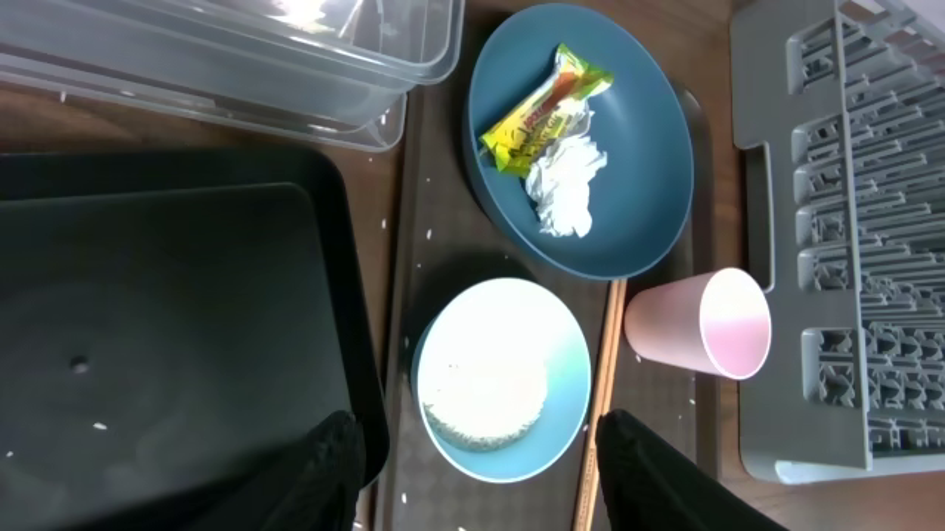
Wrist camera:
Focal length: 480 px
Q: What would you say the width of the pinkish-white cup is (centimeters)?
A: 6.5 cm
Q: which is deeper the pinkish-white cup or the bowl at (641,189)
A: the bowl
